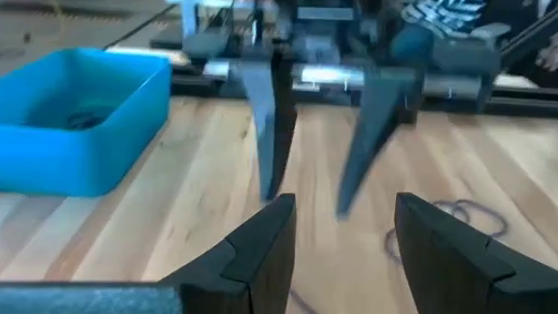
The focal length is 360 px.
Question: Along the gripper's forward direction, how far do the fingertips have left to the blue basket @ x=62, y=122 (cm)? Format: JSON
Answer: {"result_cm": 28.1}

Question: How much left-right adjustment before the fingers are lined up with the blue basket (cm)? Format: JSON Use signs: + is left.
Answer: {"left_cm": 29.2}

